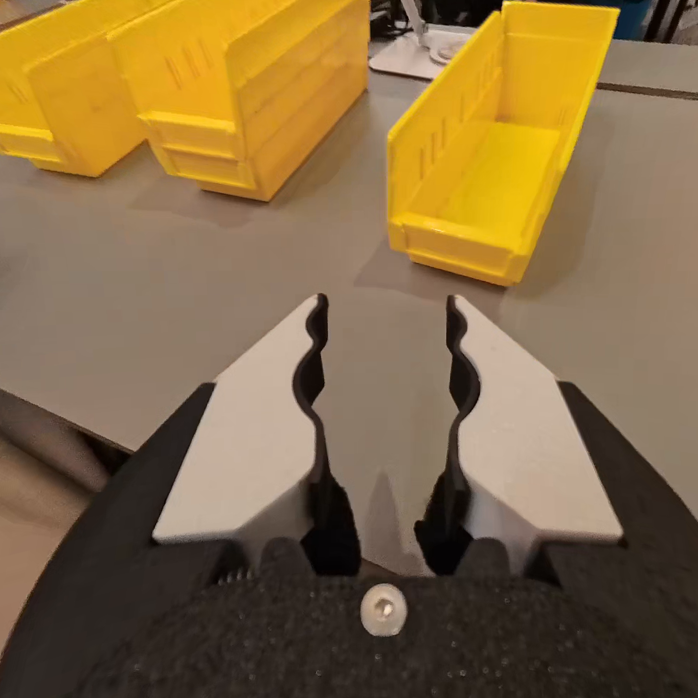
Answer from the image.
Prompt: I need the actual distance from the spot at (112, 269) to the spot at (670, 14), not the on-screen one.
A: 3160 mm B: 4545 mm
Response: A

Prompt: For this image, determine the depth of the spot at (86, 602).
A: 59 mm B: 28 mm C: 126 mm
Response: A

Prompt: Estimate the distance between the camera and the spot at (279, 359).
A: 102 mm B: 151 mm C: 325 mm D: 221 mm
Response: A

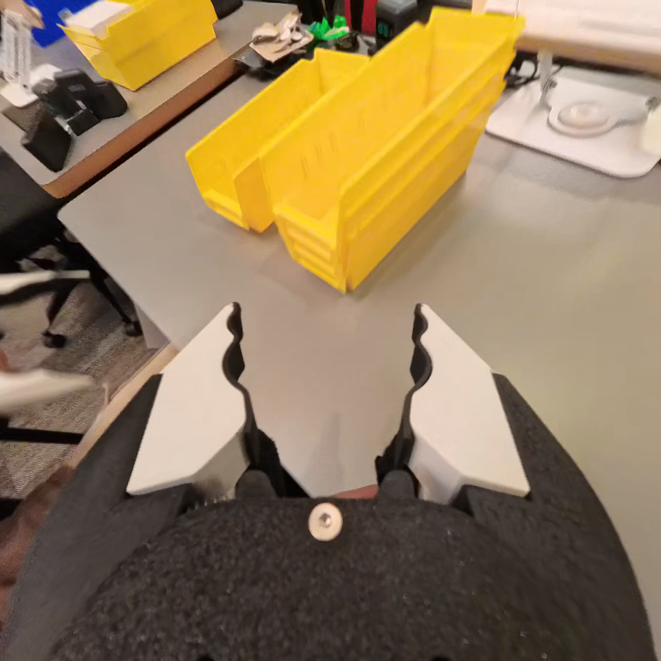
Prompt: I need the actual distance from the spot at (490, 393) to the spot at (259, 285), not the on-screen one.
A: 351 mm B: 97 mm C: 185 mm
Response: A

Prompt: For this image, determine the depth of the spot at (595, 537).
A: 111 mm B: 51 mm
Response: B

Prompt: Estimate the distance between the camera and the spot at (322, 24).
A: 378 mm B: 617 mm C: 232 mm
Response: B

